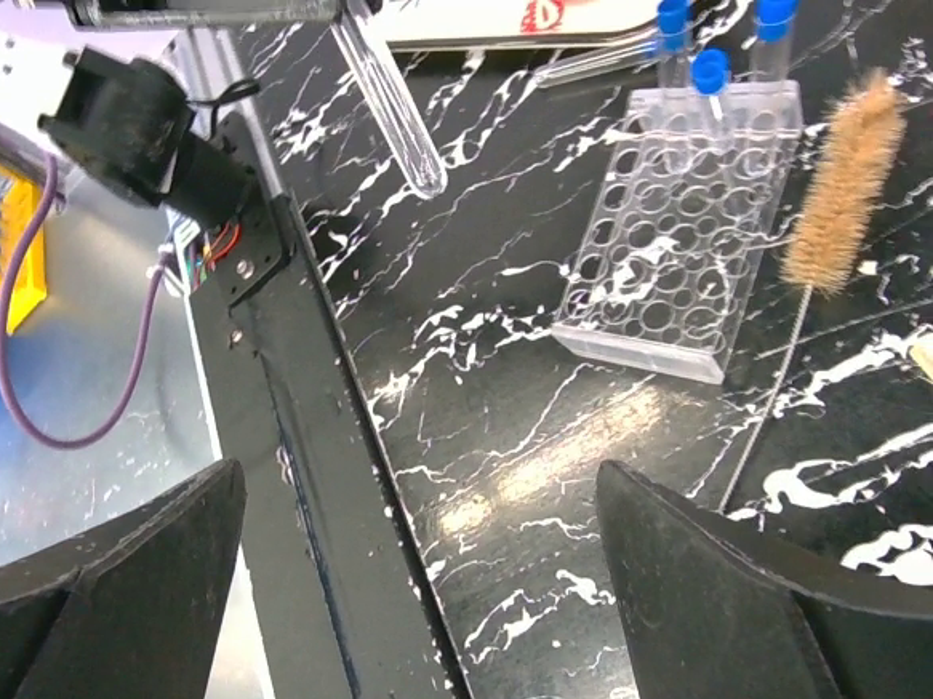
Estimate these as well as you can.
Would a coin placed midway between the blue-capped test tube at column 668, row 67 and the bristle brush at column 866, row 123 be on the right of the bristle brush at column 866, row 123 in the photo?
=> no
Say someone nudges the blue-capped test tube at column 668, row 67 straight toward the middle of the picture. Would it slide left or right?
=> left
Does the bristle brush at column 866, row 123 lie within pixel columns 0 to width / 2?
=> no
